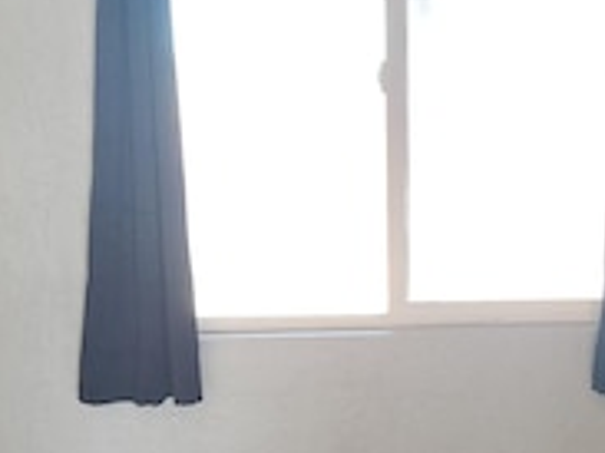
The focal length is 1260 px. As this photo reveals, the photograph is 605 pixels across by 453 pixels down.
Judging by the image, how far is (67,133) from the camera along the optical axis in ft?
9.35

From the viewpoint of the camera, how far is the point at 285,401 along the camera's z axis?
2892 millimetres

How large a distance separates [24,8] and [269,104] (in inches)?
20.5

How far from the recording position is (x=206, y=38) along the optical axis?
111 inches

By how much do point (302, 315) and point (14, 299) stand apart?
59 cm

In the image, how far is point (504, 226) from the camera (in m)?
2.85

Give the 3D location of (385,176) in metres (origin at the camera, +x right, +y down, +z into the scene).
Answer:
(0.18, -0.11, 2.84)

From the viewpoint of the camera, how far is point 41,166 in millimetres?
2859

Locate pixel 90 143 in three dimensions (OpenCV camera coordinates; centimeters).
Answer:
(-43, -17, 284)

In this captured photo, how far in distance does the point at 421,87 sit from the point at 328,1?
0.88ft

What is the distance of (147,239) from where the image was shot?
9.07 ft

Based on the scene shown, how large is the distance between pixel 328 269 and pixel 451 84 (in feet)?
1.62

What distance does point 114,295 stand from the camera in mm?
2800

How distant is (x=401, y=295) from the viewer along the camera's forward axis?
2862 millimetres

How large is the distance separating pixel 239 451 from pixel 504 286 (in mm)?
695

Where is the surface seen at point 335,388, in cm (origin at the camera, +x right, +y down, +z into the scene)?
(8, 36, 288)

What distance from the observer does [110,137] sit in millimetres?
2773

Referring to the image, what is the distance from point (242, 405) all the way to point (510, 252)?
27.0 inches
